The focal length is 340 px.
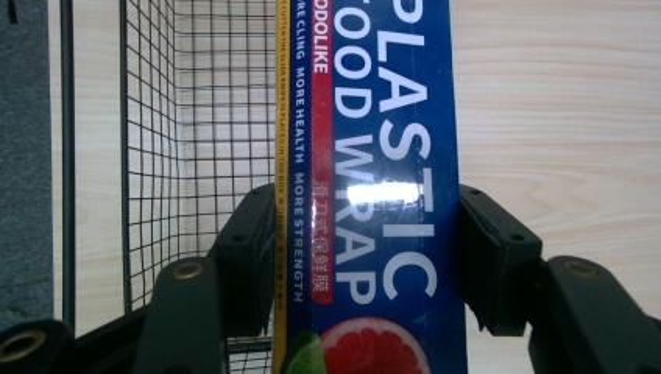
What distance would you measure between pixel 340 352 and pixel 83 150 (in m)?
0.244

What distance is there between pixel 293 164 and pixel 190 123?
18.3 centimetres

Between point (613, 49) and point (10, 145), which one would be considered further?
point (10, 145)

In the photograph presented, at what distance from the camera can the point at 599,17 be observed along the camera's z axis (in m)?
0.278

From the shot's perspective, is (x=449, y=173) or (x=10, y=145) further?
(x=10, y=145)

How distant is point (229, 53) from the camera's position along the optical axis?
244mm

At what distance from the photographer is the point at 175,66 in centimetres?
24.0

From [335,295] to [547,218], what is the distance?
0.258 m

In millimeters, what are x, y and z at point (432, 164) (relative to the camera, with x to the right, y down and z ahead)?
(27, -6, 89)

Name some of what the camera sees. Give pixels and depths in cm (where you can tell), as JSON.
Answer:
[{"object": "wire basket", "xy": [194, 117]}, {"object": "plastic wrap box", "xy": [374, 156], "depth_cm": 8.6}]

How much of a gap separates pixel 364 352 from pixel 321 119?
0.185ft

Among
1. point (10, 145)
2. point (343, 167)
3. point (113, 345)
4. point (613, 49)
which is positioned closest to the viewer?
point (113, 345)

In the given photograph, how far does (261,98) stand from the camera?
0.247 m

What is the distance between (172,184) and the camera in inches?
9.36

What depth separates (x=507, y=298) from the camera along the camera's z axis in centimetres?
7.3

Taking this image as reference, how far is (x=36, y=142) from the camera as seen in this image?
31.14 inches

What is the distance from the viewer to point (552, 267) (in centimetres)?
6.7

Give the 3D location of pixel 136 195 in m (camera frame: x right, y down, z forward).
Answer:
(-0.136, 0.006, 0.236)
